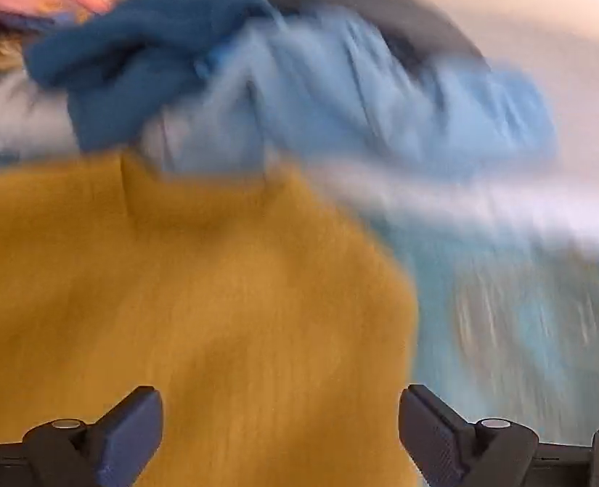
Operator: how much behind the spot at pixel <150, 268> is the spot at pixel <69, 143>
Answer in cm. Answer in JSON.
Robot: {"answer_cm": 13.2}
Operator: Quick one: the spot at pixel <409, 59> nearer the lens than the spot at pixel <62, 390>? Answer in JSON.
Robot: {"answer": false}
Operator: Work out which of the spot at pixel <530, 127> and the spot at pixel <212, 377> is closer to the camera. Answer in JSON.
Robot: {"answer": "spot at pixel <212, 377>"}
Operator: Not the pixel distance, the real one: how far is the spot at pixel <212, 377> from the spot at pixel <150, 268>? Answer in cm. Answer in JSON.
Robot: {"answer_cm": 11.2}
Operator: Tell me the distance between the camera and the spot at pixel <207, 191>. Answer in cm. Answer in JSON.
Robot: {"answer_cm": 43.0}
Operator: need distance the spot at pixel <69, 143> to the spot at pixel <409, 59>
Answer in cm. Answer in JSON.
Robot: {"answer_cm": 34.5}
